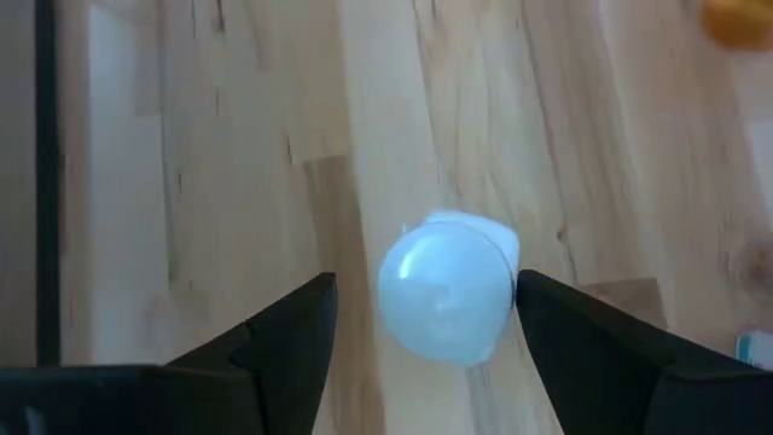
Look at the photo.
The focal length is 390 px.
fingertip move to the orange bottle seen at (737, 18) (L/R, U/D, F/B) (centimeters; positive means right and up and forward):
[13.4, 8.0, 8.5]
